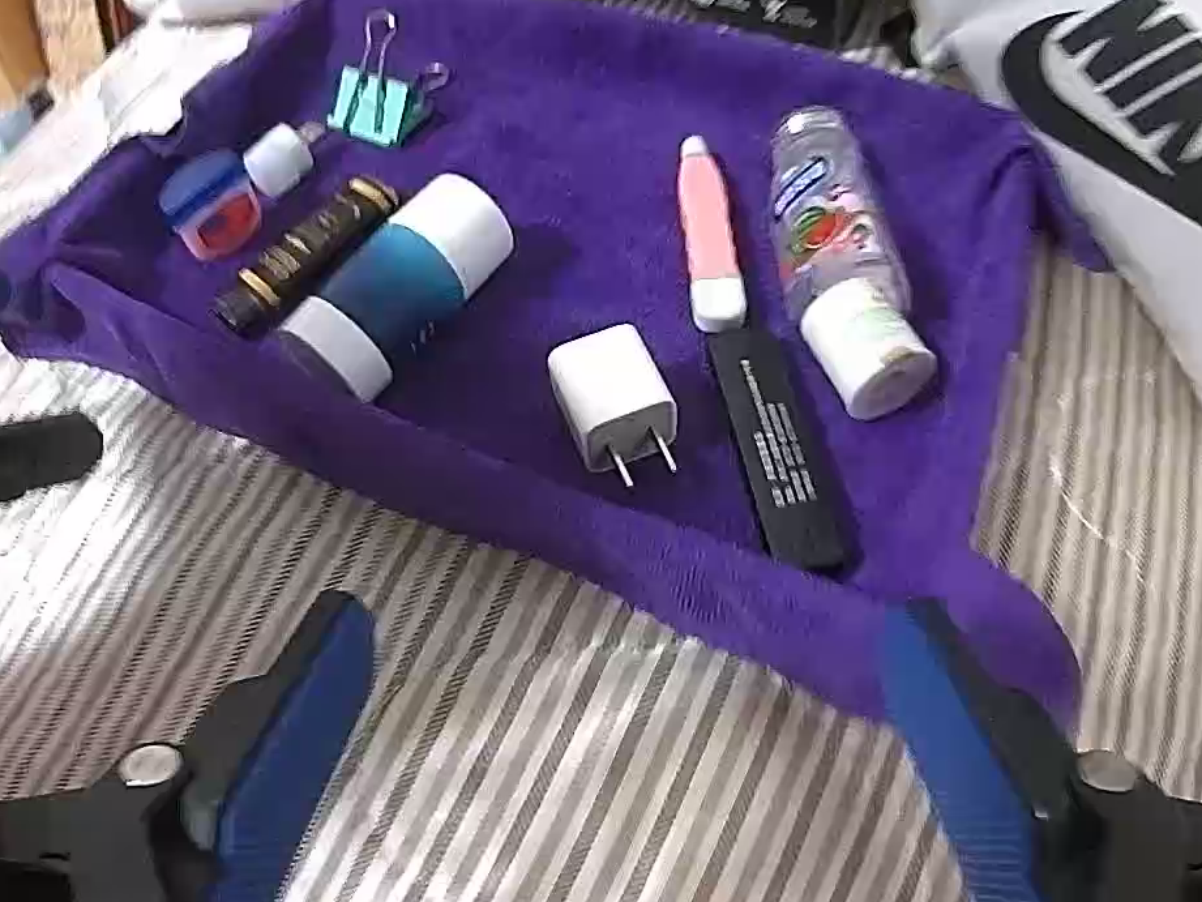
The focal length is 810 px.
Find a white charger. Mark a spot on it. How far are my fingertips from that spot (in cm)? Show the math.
Where the fingertips would meet: pixel (637, 616), depth ≈ 12.9 cm
White charger: pixel (616, 404), depth ≈ 20.9 cm
Ahead = object depth − fingertip depth = 20.9 − 12.9 = 8.0 cm
Right of the fingertips ≈ -0.5 cm
Down from the fingertips ≈ -3.4 cm
Straight-line distance = √(ahead² + right² + down²) = √(8.0² + (-0.5)² + (-3.4)²) = 8.7 cm
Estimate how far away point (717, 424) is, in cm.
23.3
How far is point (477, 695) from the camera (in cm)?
19.6
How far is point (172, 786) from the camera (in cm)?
6.6
